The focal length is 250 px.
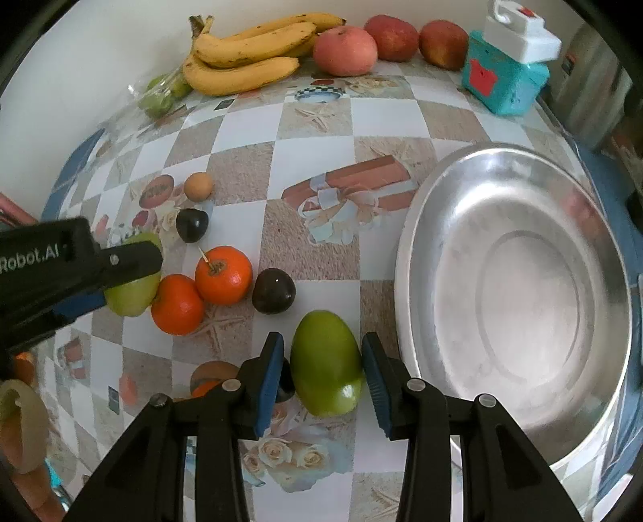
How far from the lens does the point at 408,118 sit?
0.183m

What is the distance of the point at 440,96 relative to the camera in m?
0.190

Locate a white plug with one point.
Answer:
[521, 37]

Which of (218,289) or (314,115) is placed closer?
(218,289)

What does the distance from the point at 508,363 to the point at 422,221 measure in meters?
0.112

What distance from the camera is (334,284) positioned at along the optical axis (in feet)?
0.501

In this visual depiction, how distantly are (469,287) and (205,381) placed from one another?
18.8 cm

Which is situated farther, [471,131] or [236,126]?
[236,126]

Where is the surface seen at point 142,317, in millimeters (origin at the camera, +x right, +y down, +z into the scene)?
(-150, 35, 167)

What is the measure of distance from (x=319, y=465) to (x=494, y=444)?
0.115m

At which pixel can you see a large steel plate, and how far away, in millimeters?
(519, 289), 132 millimeters

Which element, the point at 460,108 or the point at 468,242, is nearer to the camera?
the point at 468,242

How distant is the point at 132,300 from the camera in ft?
0.359

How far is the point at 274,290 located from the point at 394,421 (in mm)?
94

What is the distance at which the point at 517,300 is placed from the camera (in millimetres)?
131

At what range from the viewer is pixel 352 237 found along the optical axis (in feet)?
0.523

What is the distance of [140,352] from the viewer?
15.8 cm

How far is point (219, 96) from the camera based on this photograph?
24.0cm

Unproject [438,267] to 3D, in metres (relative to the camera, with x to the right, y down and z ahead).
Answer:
(0.074, -0.005, 0.142)
